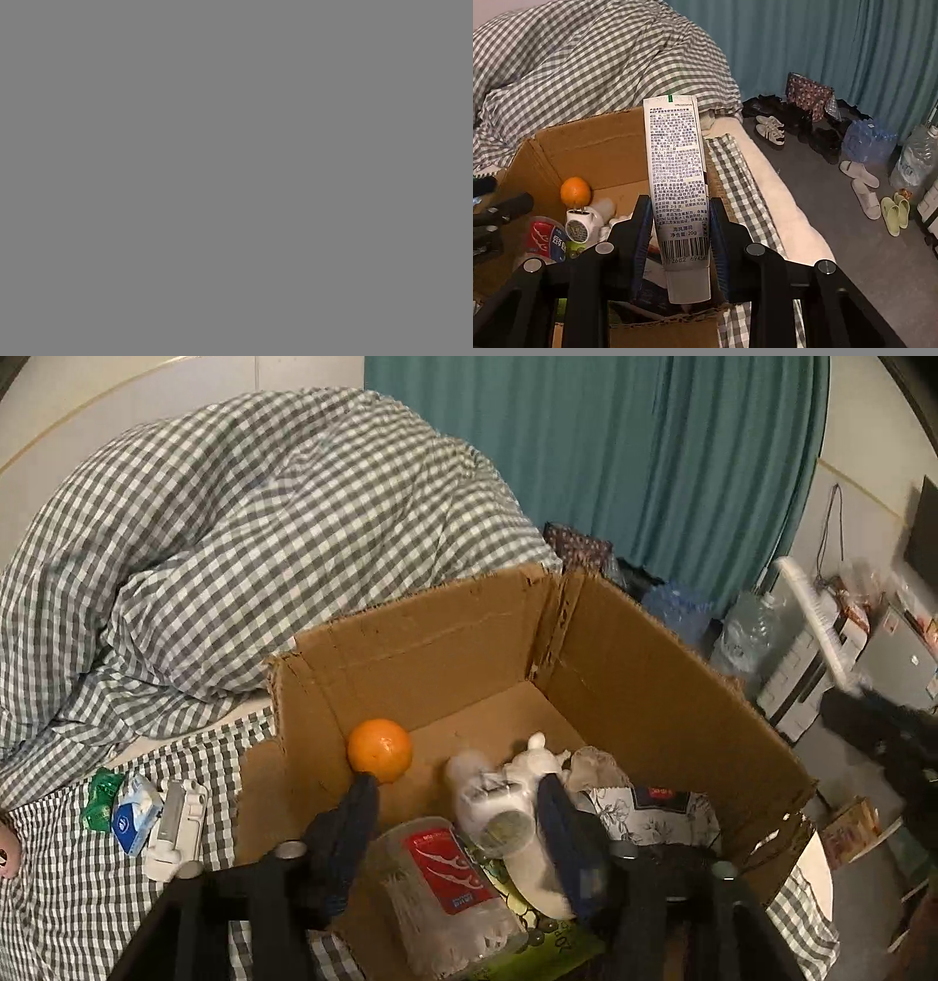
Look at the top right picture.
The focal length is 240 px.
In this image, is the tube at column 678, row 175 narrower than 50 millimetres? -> yes
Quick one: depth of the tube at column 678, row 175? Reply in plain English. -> 119 millimetres.
